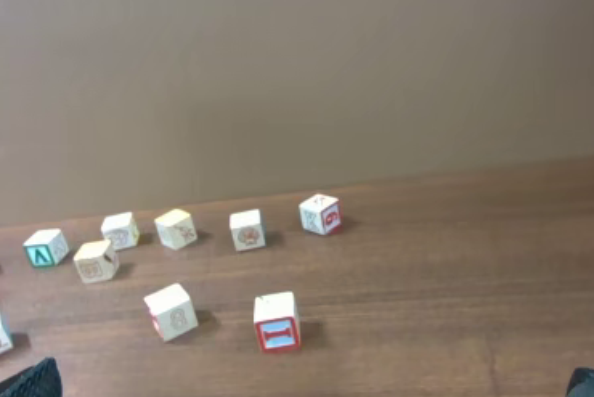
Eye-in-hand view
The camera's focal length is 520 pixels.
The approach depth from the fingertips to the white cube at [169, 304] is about 26.7cm.
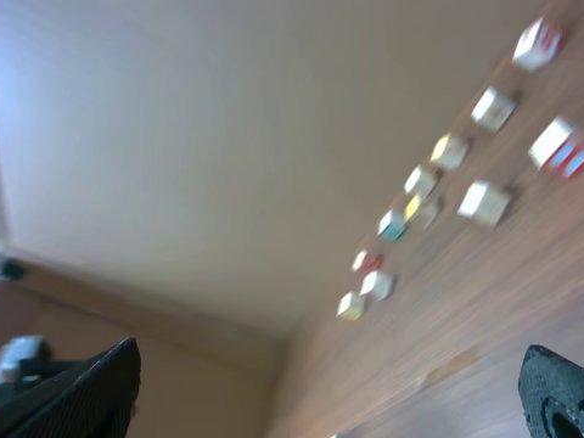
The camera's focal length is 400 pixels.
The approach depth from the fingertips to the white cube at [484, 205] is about 28.0cm.
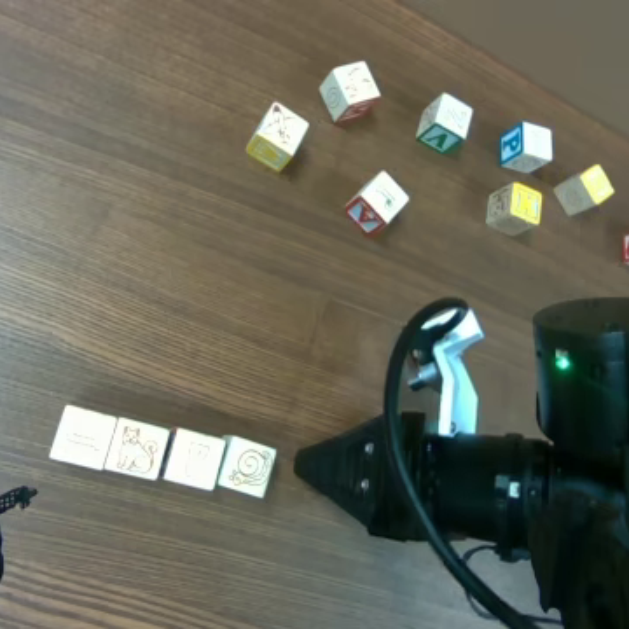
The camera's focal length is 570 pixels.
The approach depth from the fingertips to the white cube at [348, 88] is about 37.8cm.
